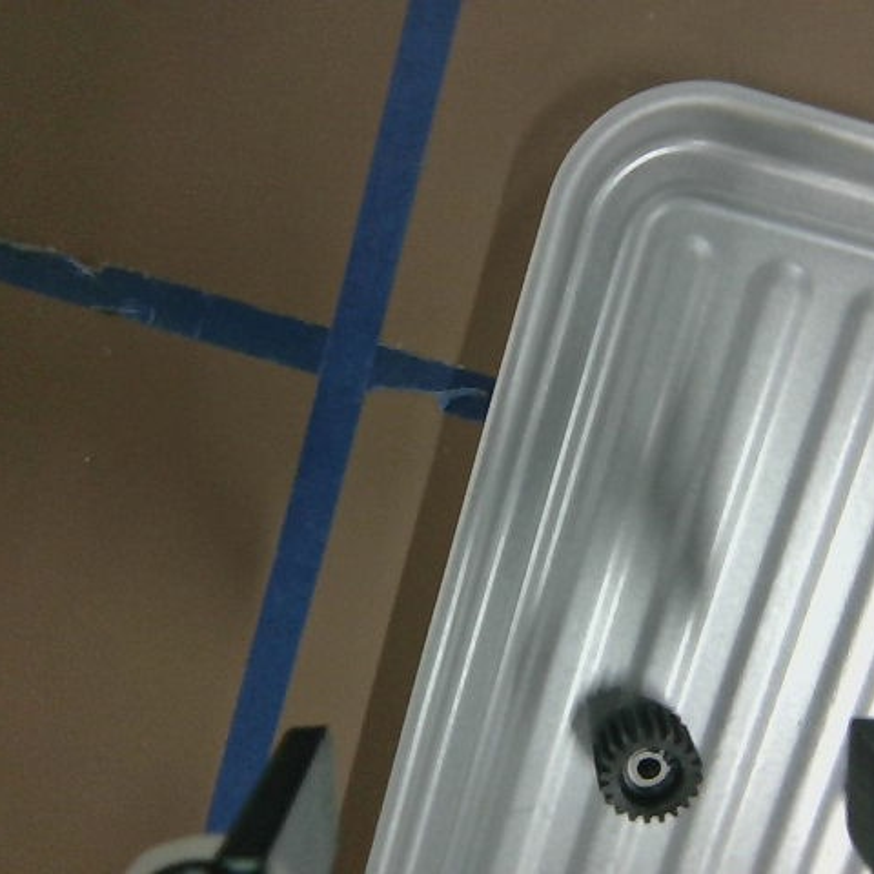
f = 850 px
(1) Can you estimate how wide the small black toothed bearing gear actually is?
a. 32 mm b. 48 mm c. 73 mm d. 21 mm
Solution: d
